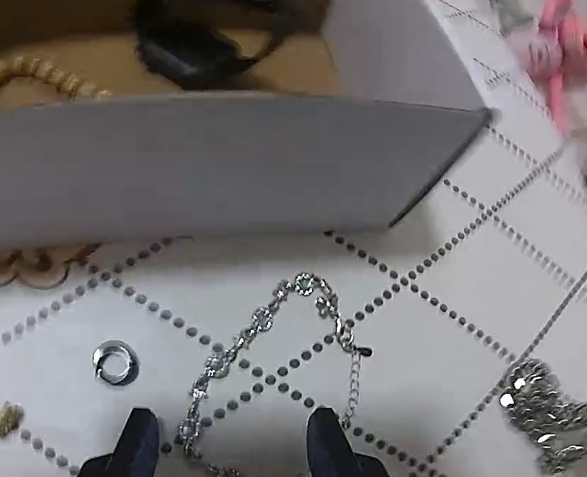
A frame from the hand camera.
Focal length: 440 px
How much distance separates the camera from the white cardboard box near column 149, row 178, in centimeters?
10.9 cm.

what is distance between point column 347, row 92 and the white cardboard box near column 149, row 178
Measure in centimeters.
11.2 cm.

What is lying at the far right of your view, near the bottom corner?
A bunched-up silver chain

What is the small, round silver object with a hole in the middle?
A ring

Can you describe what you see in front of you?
I see a white surface patterned with crossing lines of dark dots, with several pieces of jewelry lying on it, including a silver ring and a silver chain with decorative links. Behind them is an open box with pale sides and a brown interior, holding a dark object and a string of gold-coloured beads. A blurry pink object is in the top right corner, and the dark tips of my gripper show at the bottom.

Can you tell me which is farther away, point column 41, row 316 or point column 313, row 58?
Point column 313, row 58.

